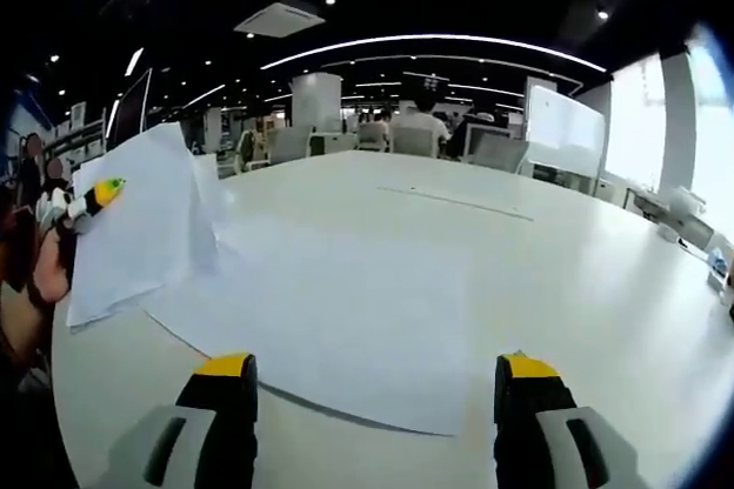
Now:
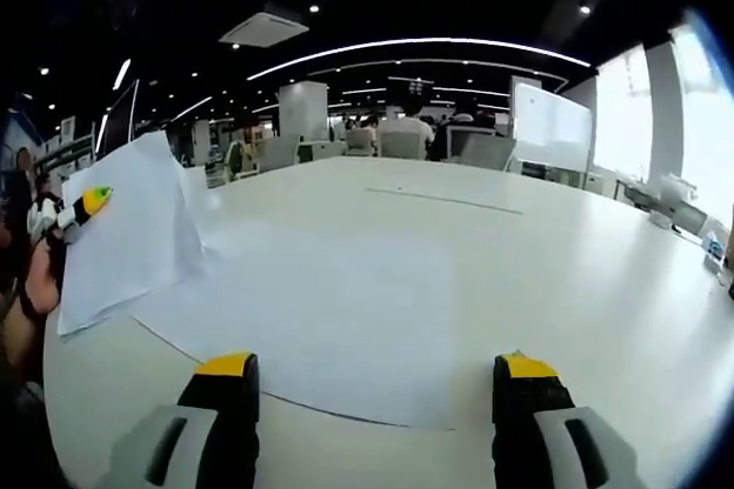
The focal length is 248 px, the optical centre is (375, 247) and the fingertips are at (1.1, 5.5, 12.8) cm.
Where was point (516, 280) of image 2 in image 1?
[524, 287]
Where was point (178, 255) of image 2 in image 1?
[192, 250]
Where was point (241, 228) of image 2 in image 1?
[255, 224]
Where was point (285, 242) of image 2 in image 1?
[299, 241]
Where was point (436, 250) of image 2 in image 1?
[448, 255]
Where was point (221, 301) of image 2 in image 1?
[235, 298]
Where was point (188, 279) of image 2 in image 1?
[201, 274]
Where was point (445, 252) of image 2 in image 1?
[456, 257]
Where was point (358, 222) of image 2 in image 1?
[372, 223]
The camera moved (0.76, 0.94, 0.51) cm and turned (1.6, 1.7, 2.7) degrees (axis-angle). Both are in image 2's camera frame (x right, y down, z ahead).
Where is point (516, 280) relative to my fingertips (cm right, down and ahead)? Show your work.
In image 1: (524, 287)
Lens distortion: too large to triangulate
Depth ≈ 19.2 cm
Right of the camera ≈ 12.5 cm
Down from the camera ≈ 2.9 cm
Offset = (right, down, depth) - fingertips = (12.5, 2.9, 19.2) - (1.1, 5.5, 12.8) = (11.4, -2.6, 6.4) cm
If I closed now, would that point be between the fingertips? no
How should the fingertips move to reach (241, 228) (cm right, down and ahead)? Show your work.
In image 1: (255, 224)
Lens distortion: too large to triangulate
Depth ≈ 29.8 cm
Right of the camera ≈ -18.0 cm
Down from the camera ≈ -2.5 cm
Offset = (right, down, depth) - fingertips = (-18.0, -2.5, 29.8) - (1.1, 5.5, 12.8) = (-19.1, -8.0, 17.0) cm
If I closed now, would that point be between the fingertips? no
